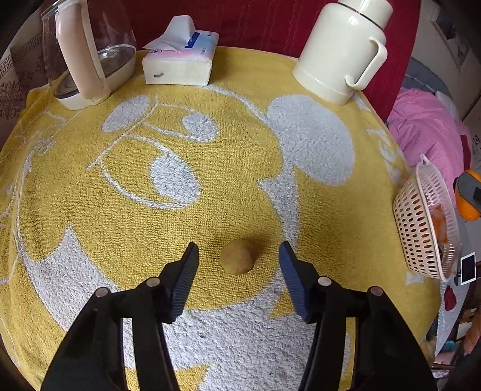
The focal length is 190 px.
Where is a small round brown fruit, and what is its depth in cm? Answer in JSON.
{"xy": [237, 260], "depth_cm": 11.7}
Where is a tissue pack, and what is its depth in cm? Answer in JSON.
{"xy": [188, 65], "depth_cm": 18.3}
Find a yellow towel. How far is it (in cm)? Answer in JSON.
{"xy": [107, 190], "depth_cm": 13.7}
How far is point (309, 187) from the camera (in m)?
0.18
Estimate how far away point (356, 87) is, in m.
0.20
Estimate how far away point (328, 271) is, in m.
0.15
